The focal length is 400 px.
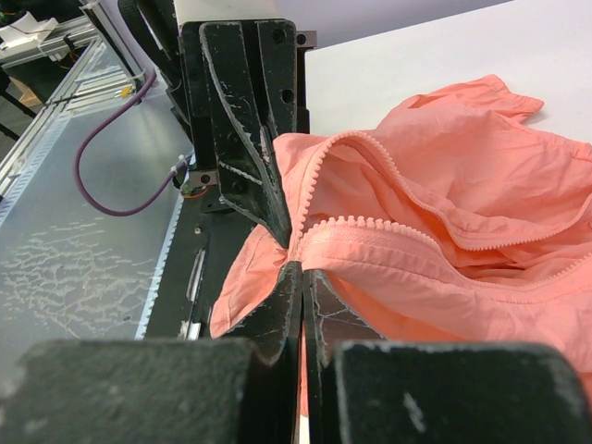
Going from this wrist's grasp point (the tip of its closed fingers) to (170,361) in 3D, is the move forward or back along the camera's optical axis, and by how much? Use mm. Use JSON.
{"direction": "back", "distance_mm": 116}

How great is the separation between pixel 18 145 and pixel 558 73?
98.8 cm

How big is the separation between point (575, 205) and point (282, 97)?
0.980 ft

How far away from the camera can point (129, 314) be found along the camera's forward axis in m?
0.471

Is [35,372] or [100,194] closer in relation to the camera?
[35,372]

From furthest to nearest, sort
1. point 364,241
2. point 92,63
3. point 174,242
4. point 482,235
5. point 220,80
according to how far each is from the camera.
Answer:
point 92,63, point 174,242, point 482,235, point 220,80, point 364,241

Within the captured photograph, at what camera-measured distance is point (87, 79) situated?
97.0cm

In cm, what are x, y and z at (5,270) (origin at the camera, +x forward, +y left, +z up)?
(59.2, 42.4, -7.1)

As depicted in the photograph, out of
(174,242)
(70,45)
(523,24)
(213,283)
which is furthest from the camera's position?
(70,45)

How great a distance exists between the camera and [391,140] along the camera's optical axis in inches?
13.73

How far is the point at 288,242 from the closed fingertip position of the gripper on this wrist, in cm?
4.0

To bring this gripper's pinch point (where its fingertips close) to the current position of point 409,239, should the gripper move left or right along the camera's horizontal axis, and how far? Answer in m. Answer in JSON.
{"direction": "right", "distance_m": 0.041}

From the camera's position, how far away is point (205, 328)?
43.0cm

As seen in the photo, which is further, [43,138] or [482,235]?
[43,138]

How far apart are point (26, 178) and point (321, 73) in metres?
0.573

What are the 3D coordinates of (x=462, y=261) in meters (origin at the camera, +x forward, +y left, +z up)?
(0.337, -0.143, -0.034)

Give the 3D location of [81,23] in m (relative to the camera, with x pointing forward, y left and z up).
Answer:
(1.198, 0.634, 0.588)

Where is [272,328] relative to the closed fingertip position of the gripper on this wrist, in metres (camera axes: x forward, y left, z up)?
(-0.066, 0.008, -0.005)

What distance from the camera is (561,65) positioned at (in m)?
0.526

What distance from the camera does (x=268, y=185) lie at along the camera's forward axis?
199mm

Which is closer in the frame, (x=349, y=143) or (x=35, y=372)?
(x=35, y=372)

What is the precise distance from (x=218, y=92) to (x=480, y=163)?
0.842 ft

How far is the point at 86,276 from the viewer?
1.750 ft

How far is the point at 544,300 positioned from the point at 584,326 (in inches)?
0.88

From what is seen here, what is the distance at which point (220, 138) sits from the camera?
227mm

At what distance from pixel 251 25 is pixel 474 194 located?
245 mm

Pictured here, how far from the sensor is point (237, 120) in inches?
8.23
